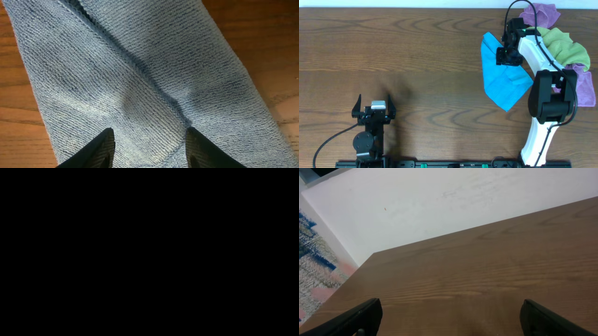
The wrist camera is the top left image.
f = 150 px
From this vantage point, how far off is the blue cloth at pixel 139,69, in inches? Just the number.
4.3

Tell me by how much the surface at 34,125 is farther from the camera than the surface at 190,106. (Unit: inches) Just the number.
0.8

From the camera's point of view, is the surface at 201,156 or the surface at 7,86 farther away?
surface at 7,86

Camera distance of the surface at 142,114, in inches? Just the number.
4.6

